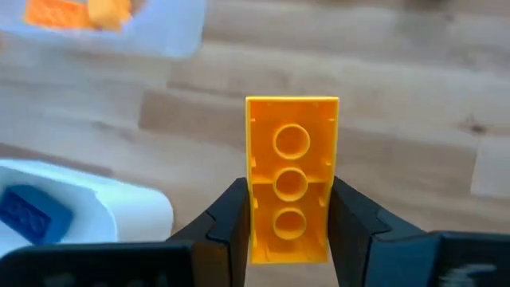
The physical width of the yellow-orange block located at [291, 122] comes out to 0.030 m.
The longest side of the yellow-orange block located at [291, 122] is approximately 0.061 m.
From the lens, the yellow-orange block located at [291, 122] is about 0.090 m away.
